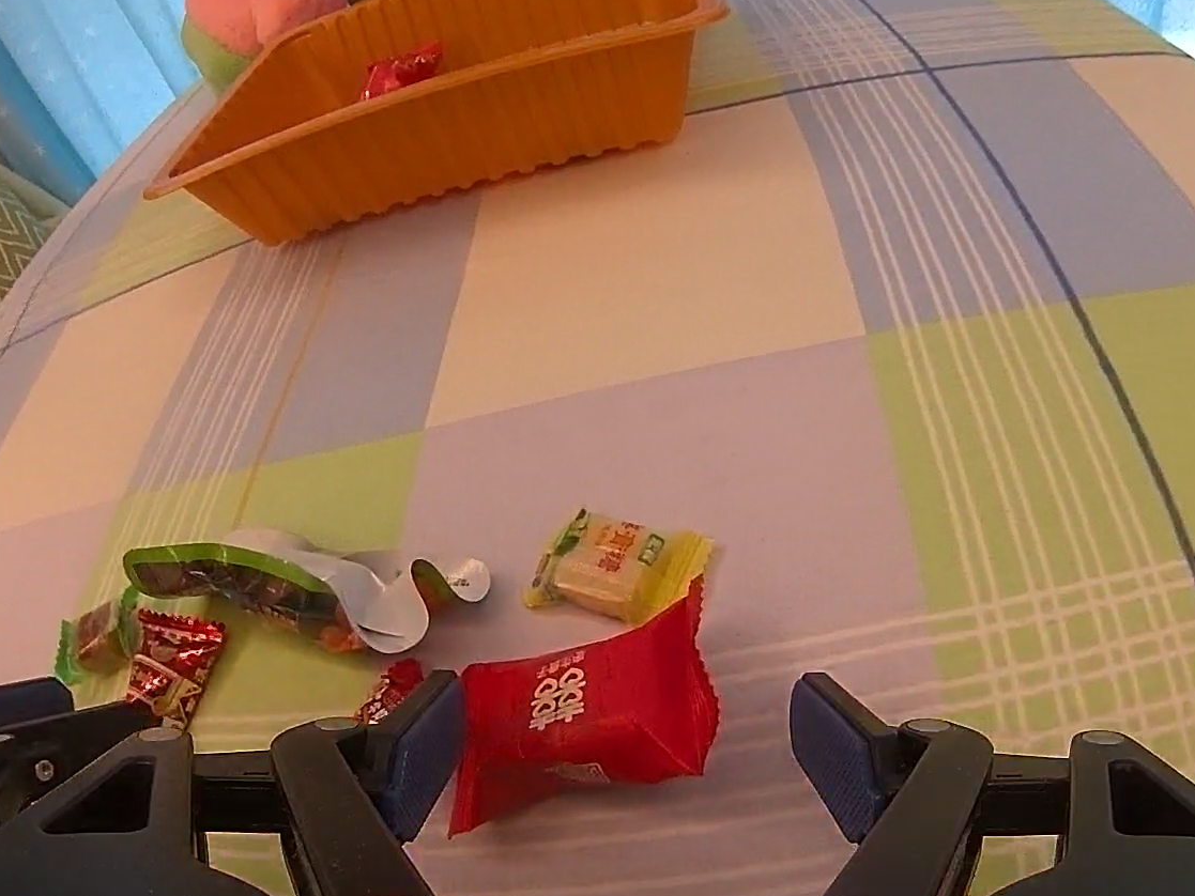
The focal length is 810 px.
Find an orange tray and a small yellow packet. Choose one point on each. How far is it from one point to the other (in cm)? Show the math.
Orange tray: pixel (305, 165), depth ≈ 31.2 cm
Small yellow packet: pixel (626, 570), depth ≈ 19.6 cm
Gap across the image ≈ 21.6 cm
Depth gap = 31.2 − 19.6 = 11.6 cm
Distance = √(gap across the image² + depth gap²) = √(21.6² + 11.6²) = 24.5 cm
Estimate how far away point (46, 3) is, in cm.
83.6
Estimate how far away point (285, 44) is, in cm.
41.9
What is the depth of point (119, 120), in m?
1.04
